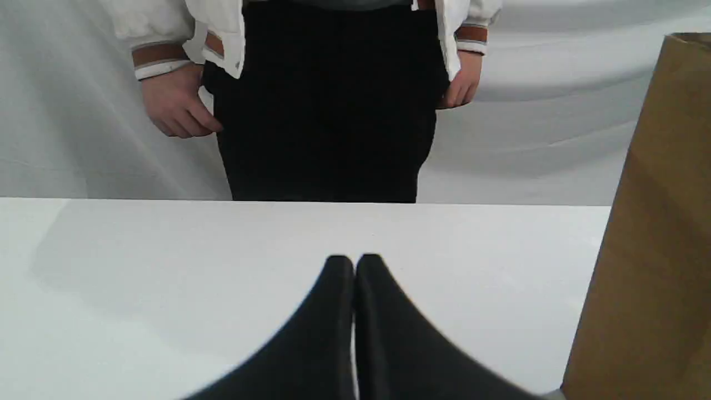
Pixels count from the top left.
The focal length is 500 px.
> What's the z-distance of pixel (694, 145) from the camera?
About 268 mm
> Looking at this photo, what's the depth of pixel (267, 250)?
About 581 mm
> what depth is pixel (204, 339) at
About 441 mm
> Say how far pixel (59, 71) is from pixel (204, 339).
About 824 mm
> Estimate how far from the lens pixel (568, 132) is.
About 1257 mm
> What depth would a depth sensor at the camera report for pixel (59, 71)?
About 1027 mm
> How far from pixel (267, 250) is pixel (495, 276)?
About 256 mm
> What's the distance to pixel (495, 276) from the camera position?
About 535 mm
